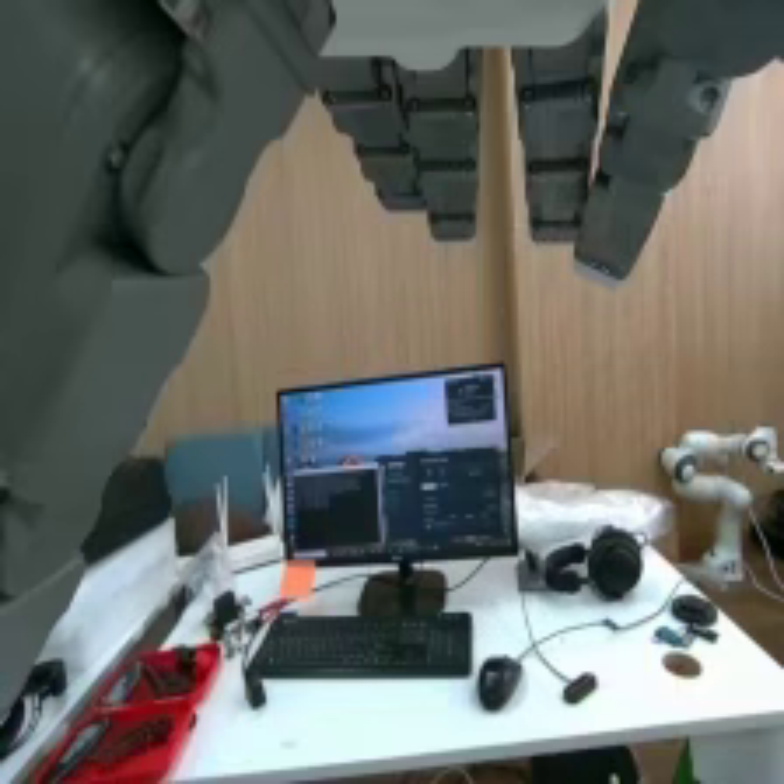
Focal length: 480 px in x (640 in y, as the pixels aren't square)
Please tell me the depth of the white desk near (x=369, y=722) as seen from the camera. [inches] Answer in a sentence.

From the lens, the white desk near (x=369, y=722) is about 31.5 inches away.

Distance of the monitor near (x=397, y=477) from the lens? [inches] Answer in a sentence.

Along the camera's viewing axis, the monitor near (x=397, y=477) is 43.3 inches out.

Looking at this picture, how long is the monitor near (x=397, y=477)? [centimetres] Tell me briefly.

At its longest, the monitor near (x=397, y=477) measures roughly 52.8 centimetres.

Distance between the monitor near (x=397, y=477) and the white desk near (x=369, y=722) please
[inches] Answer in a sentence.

As the crow flies, the monitor near (x=397, y=477) to the white desk near (x=369, y=722) is 16.0 inches.

